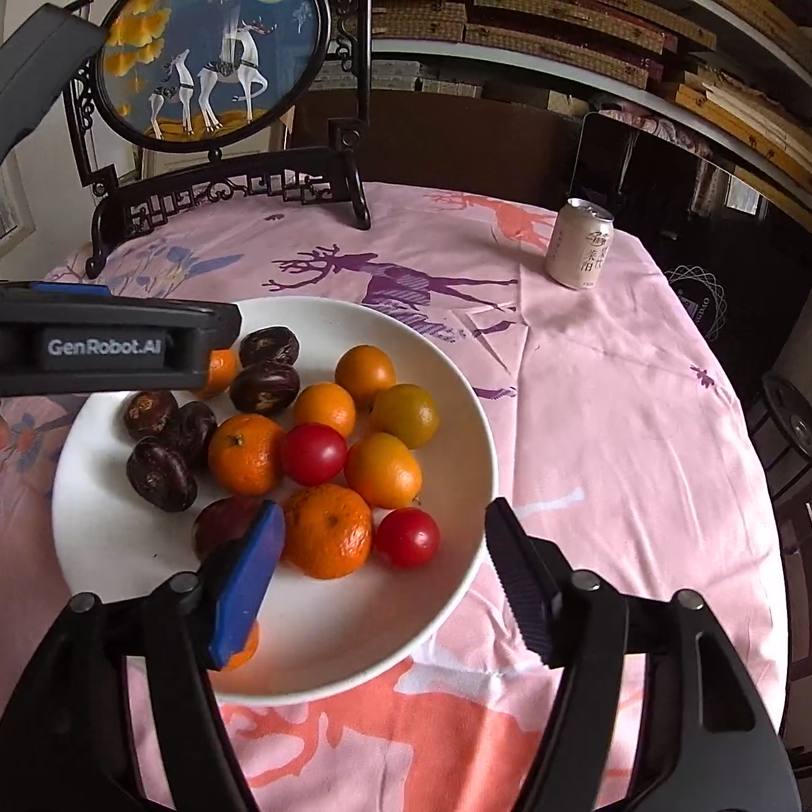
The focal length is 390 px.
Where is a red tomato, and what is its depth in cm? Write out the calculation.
Pixel: (408, 536)
Edge pixels: (385, 516), (429, 559)
Size in the image = sqrt((429 - 385)^2 + (559 - 516)^2) = 62 px
Real size ≈ 2.8 cm
Distance = focal length * real size / size in the image = 390 * 2.8 / 62 = 17.6 cm
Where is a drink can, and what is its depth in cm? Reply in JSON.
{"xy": [584, 227], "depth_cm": 31.6}
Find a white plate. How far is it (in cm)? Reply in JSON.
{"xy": [328, 635], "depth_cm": 15.1}
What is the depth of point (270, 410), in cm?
21.5
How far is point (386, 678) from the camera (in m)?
0.147
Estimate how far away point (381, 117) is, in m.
0.870
